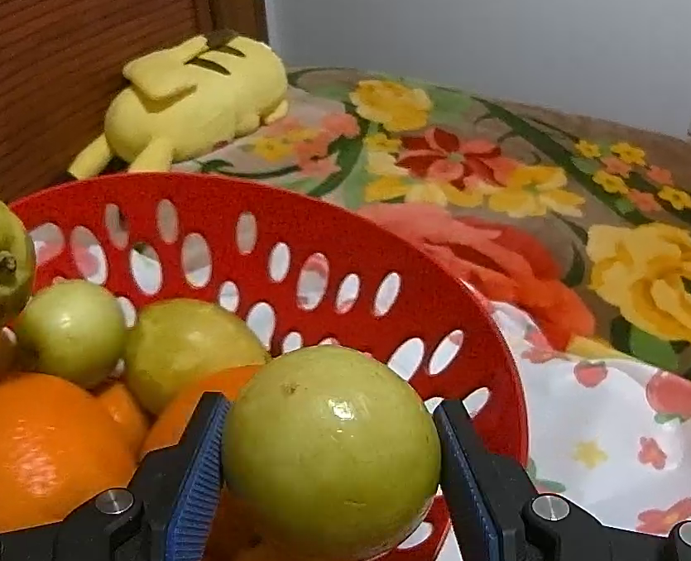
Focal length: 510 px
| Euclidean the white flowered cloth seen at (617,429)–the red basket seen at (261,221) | 36.3 centimeters. |
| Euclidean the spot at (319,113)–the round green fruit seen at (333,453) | 105.2 centimeters. |
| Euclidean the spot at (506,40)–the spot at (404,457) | 194.1 centimeters. |
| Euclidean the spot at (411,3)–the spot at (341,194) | 128.8 centimeters. |
